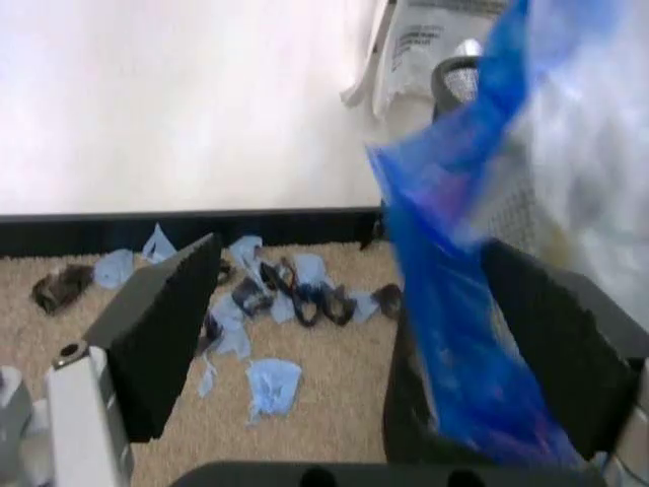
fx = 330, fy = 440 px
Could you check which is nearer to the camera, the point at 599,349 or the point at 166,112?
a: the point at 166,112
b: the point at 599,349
b: the point at 599,349
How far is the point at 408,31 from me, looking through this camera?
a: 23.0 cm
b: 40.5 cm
b: 40.5 cm
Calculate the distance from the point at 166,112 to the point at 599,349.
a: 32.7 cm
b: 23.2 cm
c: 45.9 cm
c: 45.9 cm
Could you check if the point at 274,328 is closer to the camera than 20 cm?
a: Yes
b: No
b: No
